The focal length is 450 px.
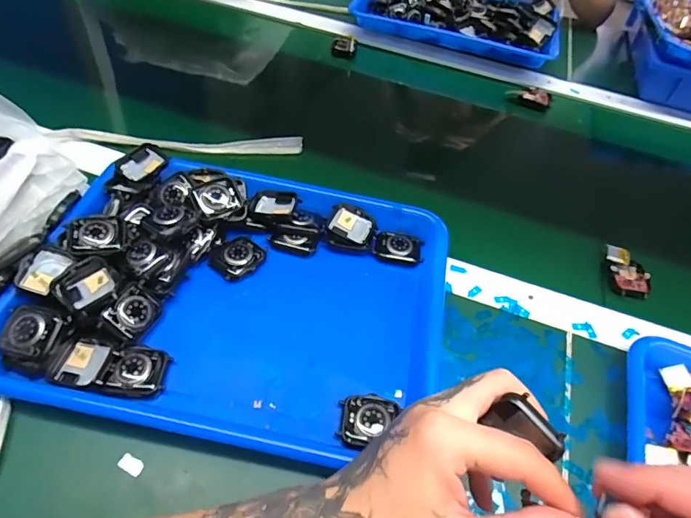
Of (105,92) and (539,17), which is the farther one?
(105,92)

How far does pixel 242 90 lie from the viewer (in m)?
2.291

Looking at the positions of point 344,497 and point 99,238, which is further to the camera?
point 99,238

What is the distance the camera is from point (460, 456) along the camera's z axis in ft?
0.672

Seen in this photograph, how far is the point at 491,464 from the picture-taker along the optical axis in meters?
0.207

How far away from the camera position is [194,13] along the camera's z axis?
2.642ft

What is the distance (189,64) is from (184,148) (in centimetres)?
47.7

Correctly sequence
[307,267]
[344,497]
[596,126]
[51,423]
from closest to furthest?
[344,497]
[51,423]
[307,267]
[596,126]

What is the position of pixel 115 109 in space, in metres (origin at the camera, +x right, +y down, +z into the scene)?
(-0.507, -0.330, 1.009)

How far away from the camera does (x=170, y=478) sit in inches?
12.11

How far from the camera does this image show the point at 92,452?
312mm

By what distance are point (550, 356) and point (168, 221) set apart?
1.130 feet

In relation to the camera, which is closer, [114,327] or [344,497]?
[344,497]

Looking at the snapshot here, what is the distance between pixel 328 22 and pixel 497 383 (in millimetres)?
674

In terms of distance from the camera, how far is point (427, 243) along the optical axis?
1.435ft

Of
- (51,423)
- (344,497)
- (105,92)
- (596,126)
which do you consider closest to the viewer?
(344,497)

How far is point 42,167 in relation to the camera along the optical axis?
1.290ft

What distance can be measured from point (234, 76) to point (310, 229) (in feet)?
1.937

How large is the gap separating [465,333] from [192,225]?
0.255m

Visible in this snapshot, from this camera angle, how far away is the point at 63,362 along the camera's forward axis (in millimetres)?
339

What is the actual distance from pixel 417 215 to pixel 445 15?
17.81 inches

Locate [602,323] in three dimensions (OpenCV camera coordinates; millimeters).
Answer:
(236, 59, 412)

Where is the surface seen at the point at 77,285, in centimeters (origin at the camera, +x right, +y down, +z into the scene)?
(-20.4, 2.1, 35.1)
